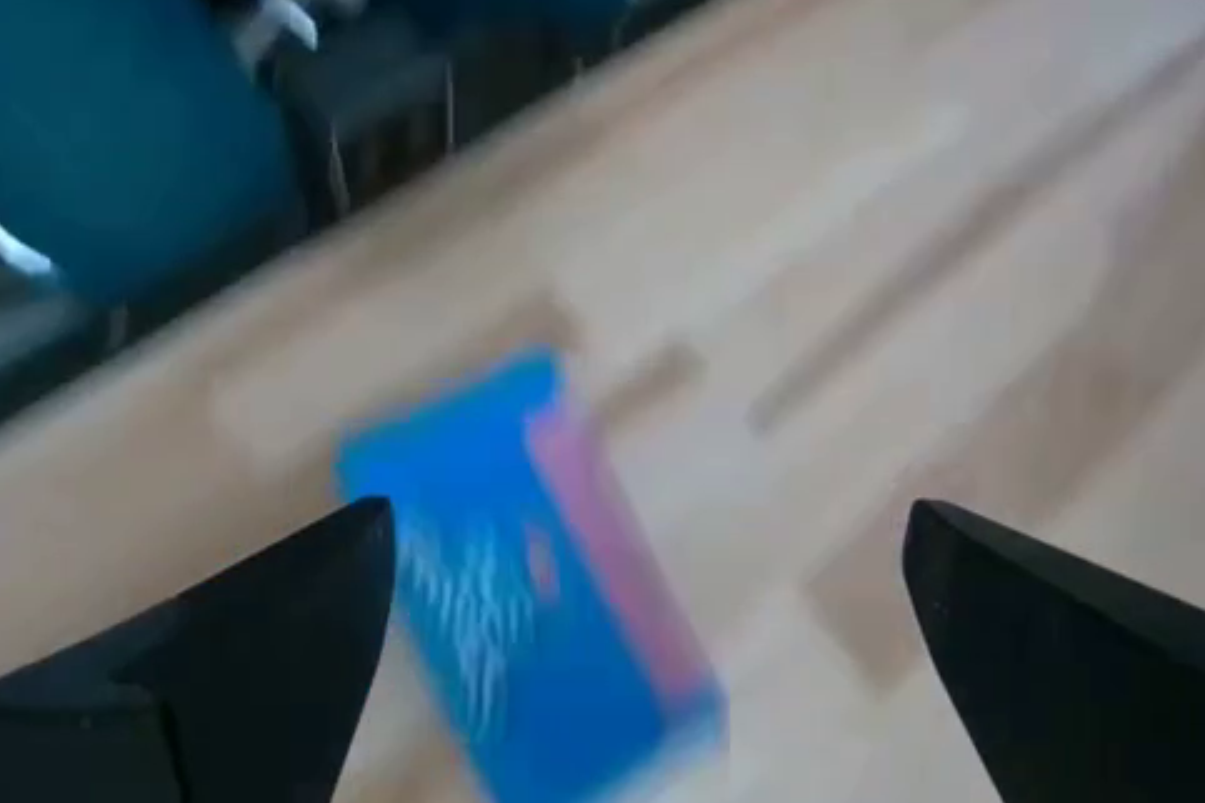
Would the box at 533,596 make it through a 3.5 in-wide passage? Yes
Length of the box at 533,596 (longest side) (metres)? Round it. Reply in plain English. The longest visible dimension of the box at 533,596 is 0.07 m.
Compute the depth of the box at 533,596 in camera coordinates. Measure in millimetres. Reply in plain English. From where the picture was taken, the box at 533,596 is about 131 mm away.
